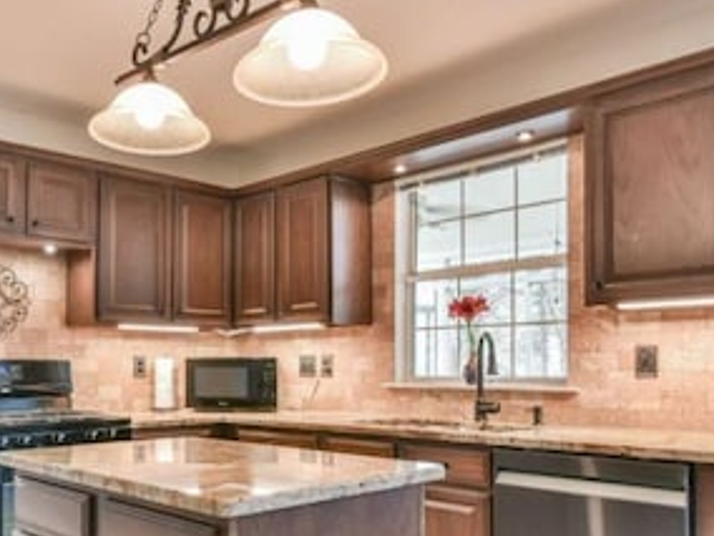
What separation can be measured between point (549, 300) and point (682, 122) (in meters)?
1.03

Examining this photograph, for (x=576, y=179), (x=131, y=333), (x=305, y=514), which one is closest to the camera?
(x=305, y=514)

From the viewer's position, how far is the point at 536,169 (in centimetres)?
389

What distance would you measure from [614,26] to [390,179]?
1.34 metres

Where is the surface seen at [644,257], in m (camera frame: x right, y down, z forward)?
(1.03, -0.02, 3.06)

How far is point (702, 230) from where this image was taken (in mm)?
2960

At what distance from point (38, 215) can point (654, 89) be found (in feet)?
9.10

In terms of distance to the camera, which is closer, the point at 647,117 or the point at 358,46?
the point at 358,46

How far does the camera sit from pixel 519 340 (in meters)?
3.85

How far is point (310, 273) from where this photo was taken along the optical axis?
13.9 ft

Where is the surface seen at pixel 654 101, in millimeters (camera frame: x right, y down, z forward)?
(1043, -580, 3100)

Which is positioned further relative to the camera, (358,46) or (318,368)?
(318,368)

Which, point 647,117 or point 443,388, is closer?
point 647,117

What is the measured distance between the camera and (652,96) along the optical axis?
310 cm

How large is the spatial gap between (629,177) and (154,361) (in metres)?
2.77

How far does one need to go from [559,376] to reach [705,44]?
1.44m

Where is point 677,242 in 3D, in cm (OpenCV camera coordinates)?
(111, -7, 300)

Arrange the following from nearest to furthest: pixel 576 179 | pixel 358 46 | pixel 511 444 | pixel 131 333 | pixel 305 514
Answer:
pixel 305 514 → pixel 358 46 → pixel 511 444 → pixel 576 179 → pixel 131 333

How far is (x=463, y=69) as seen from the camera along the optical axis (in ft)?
12.7

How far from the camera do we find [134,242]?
418 centimetres

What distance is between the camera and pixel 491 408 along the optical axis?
3.63 meters

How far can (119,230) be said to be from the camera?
4.11 m

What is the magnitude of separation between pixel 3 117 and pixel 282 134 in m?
1.67
